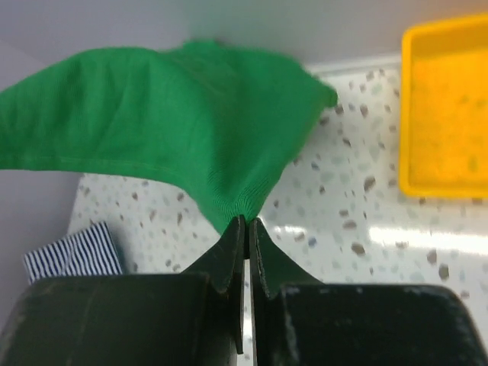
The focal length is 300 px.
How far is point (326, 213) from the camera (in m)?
0.486
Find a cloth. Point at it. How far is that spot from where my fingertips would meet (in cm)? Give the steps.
Where the fingertips would meet: at (247, 223), depth ≈ 14.9 cm
Cloth: at (85, 253), depth ≈ 61.5 cm
Forward = object depth - fingertip depth = 61.5 - 14.9 = 46.6 cm
Right of the fingertips ≈ -33.8 cm
Down from the fingertips ≈ 11.8 cm
Distance = √(forward² + right² + down²) = √(46.6² + (-33.8)² + 11.8²) = 58.8 cm
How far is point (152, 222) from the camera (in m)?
0.640
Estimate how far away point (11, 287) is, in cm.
68.0
